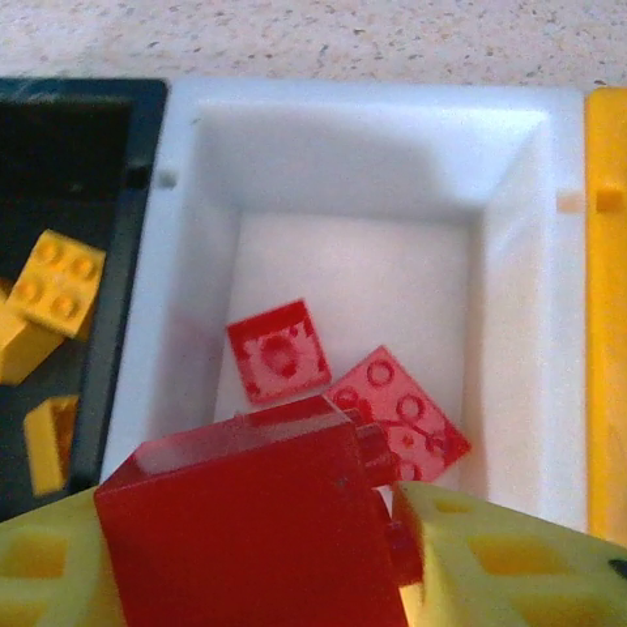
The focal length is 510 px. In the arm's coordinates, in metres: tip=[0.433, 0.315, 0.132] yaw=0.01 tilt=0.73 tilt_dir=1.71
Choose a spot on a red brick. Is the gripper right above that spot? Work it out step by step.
Red brick: at (242, 524)
Going straight down, the gripper lands at: (276, 508)
Offset right in the picture ≈ -0.003 m
Offset up in the picture ≈ 0.000 m
Picture right, in the arm's axes = (cos(yaw), sin(yaw)) = (cos(0.01), sin(0.01)) = (1.000, 0.010)
Picture up, in the arm's axes = (-sin(yaw), cos(yaw)) = (-0.010, 1.000)
Move = offset right * picture right + offset up * picture up = -0.003 * (1.000, 0.010) + 0.000 * (-0.010, 1.000) = (-0.003, 0.000) m
New position = tip + move = (0.433, 0.315) + (-0.003, 0.000) = (0.430, 0.315) m
Length of the move = sqrt((-0.003)^2 + 0.000^2) = 0.003 m
Lined up (within 0.02 m)? 0.003 < 0.02, so yes
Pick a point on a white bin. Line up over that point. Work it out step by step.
White bin: at (371, 110)
Going straight down, the gripper lands at: (276, 508)
Offset right in the picture ≈ 0.025 m
Offset up in the picture ≈ 0.107 m
Picture right, in the arm's axes = (cos(yaw), sin(yaw)) = (cos(0.01), sin(0.01)) = (1.000, 0.010)
Picture up, in the arm's axes = (-sin(yaw), cos(yaw)) = (-0.010, 1.000)
Move = offset right * picture right + offset up * picture up = 0.025 * (1.000, 0.010) + 0.107 * (-0.010, 1.000) = (0.024, 0.107) m
New position = tip + move = (0.433, 0.315) + (0.024, 0.107) = (0.457, 0.422) m
Length of the move = sqrt(0.024^2 + 0.107^2) = 0.110 m
Already lined up (within 0.02 m)? 0.110 >= 0.02, so no
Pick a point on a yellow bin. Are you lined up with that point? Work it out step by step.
Yellow bin: at (609, 261)
Going straight down, the gripper lands at: (276, 508)
Offset right in the picture ≈ 0.083 m
Offset up in the picture ≈ 0.057 m
Picture right, in the arm's axes = (cos(yaw), sin(yaw)) = (cos(0.01), sin(0.01)) = (1.000, 0.010)
Picture up, in the arm's axes = (-sin(yaw), cos(yaw)) = (-0.010, 1.000)
Move = offset right * picture right + offset up * picture up = 0.083 * (1.000, 0.010) + 0.057 * (-0.010, 1.000) = (0.082, 0.058) m
New position = tip + move = (0.433, 0.315) + (0.082, 0.058) = (0.515, 0.373) m
Length of the move = sqrt(0.082^2 + 0.058^2) = 0.100 m
Lined up (within 0.02 m)? 0.100 >= 0.02, so no
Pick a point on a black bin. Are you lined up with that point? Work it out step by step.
Black bin: at (7, 89)
Going straight down, the gripper lands at: (276, 508)
Offset right in the picture ≈ -0.091 m
Offset up in the picture ≈ 0.125 m
Picture right, in the arm's axes = (cos(yaw), sin(yaw)) = (cos(0.01), sin(0.01)) = (1.000, 0.010)
Picture up, in the arm's axes = (-sin(yaw), cos(yaw)) = (-0.010, 1.000)
Move = offset right * picture right + offset up * picture up = -0.091 * (1.000, 0.010) + 0.125 * (-0.010, 1.000) = (-0.092, 0.124) m
New position = tip + move = (0.433, 0.315) + (-0.092, 0.124) = (0.341, 0.439) m
Length of the move = sqrt((-0.092)^2 + 0.124^2) = 0.154 m
Lined up (within 0.02 m)? 0.154 >= 0.02, so no
